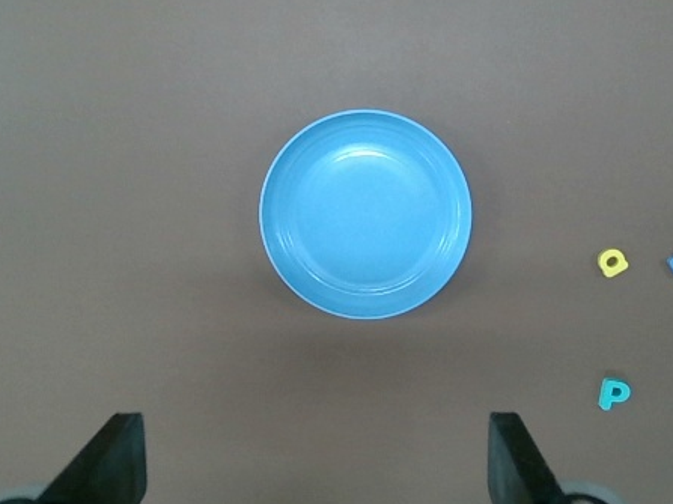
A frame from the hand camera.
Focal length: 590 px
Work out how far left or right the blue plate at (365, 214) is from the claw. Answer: For the blue plate at (365, 214): 1.9 centimeters right.
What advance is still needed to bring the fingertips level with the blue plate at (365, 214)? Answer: 40.2 centimeters or so.
